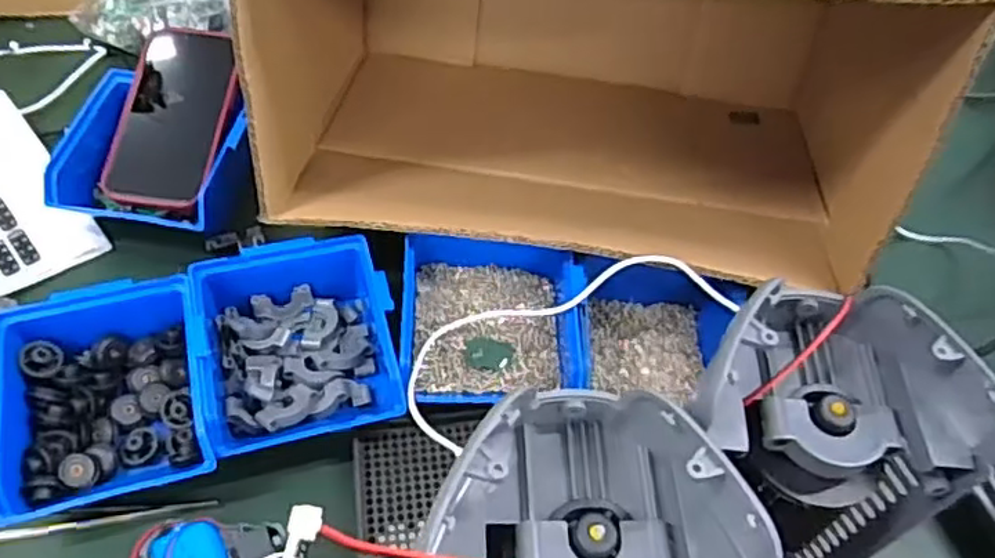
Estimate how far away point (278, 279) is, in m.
0.48
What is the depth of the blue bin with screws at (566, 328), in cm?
53.4
